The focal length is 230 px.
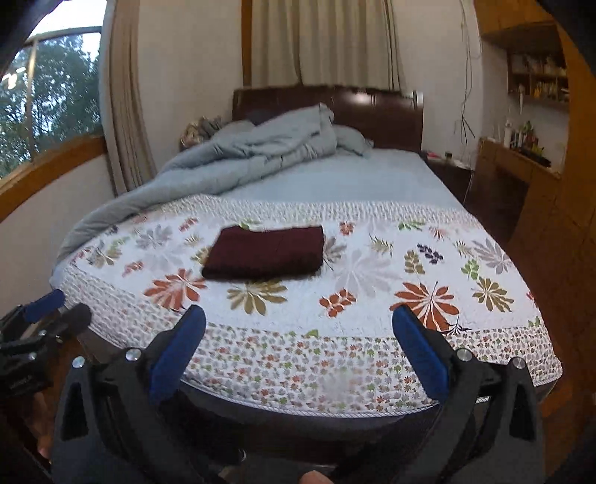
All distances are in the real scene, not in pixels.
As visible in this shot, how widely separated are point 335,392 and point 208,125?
7.711ft

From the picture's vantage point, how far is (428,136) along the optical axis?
1817 millimetres

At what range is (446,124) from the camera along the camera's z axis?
67.20 inches

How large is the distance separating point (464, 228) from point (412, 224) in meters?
0.217

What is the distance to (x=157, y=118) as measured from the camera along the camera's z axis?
59.30 inches

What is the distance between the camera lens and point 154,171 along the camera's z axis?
1527 millimetres

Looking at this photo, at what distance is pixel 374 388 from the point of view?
0.979 ft

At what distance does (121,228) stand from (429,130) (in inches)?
99.93

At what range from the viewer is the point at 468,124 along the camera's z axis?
5.333 feet

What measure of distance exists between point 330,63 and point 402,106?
2.517ft

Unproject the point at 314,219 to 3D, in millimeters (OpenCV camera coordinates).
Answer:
(58, -92, 803)

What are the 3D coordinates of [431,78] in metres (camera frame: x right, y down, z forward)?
(1.291, -1.610, 1.470)

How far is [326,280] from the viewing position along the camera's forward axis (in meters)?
0.519

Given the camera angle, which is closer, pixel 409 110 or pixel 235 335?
pixel 235 335

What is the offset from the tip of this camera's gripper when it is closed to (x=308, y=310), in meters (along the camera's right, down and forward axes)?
(0.021, 0.095, 0.321)

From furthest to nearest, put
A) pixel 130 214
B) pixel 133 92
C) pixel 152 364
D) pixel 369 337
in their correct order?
pixel 133 92
pixel 130 214
pixel 369 337
pixel 152 364

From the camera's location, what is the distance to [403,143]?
71.21 inches

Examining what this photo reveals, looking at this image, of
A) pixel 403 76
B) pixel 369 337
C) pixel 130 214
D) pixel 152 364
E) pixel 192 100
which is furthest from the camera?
pixel 192 100

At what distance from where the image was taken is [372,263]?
1.832 ft

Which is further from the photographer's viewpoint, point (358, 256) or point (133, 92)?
point (133, 92)

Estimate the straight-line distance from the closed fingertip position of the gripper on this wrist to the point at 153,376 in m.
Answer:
0.088

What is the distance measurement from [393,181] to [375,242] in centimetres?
64.0

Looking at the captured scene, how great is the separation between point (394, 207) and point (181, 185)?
94.0 cm

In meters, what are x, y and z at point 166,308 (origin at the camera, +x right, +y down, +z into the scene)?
(-0.308, 0.148, 0.458)

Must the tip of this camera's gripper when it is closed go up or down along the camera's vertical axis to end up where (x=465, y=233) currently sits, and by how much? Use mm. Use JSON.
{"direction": "up", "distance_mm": 79}

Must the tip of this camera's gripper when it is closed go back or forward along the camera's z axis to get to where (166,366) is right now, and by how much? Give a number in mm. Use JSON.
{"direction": "back", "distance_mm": 63}

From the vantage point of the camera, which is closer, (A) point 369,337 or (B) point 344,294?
(A) point 369,337
